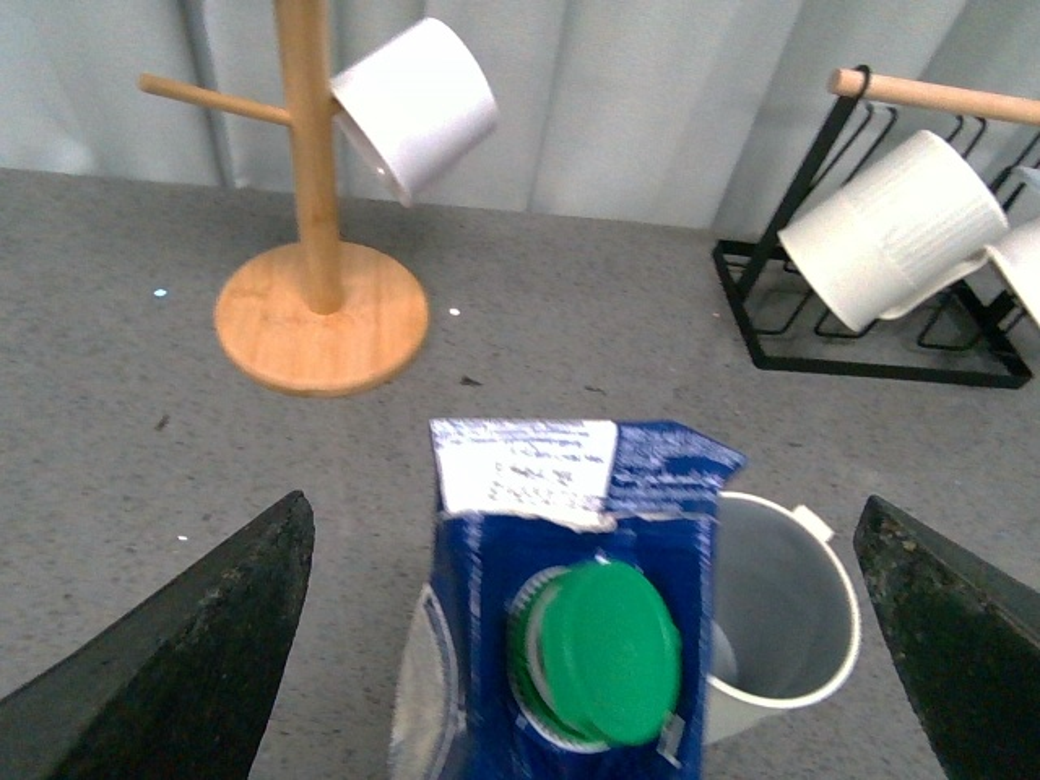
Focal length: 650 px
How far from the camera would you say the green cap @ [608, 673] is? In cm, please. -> about 10.6 centimetres
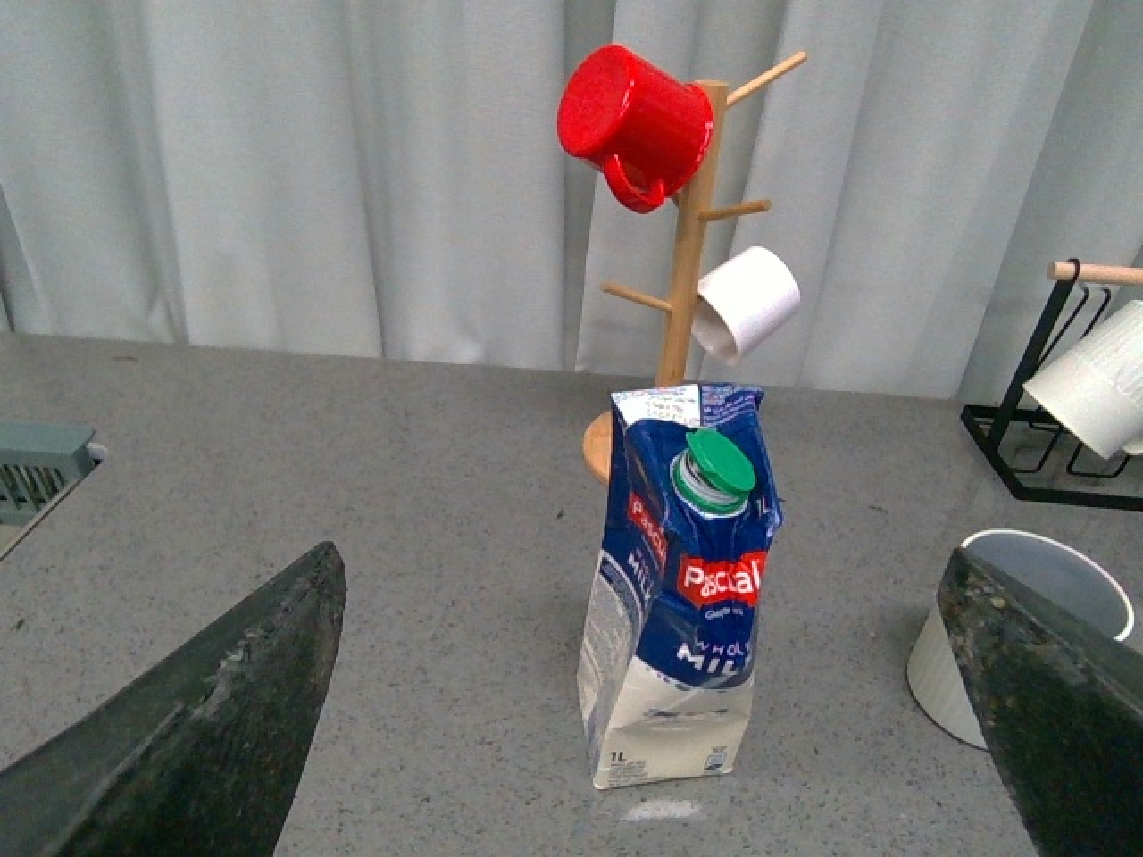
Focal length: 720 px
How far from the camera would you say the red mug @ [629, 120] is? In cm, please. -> about 39.7 centimetres
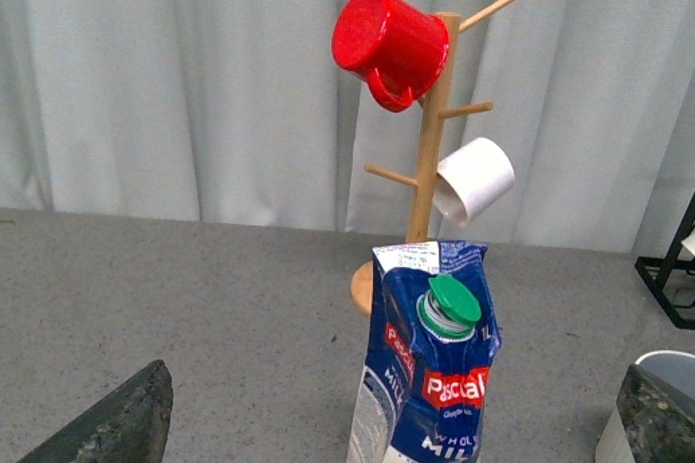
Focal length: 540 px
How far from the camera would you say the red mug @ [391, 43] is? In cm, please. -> about 39.9 centimetres
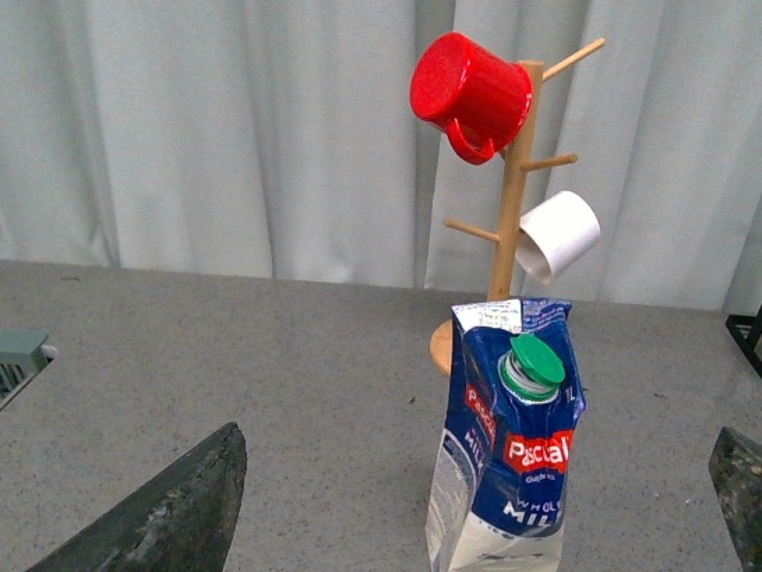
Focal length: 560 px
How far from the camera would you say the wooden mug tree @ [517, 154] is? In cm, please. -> about 46.8 centimetres
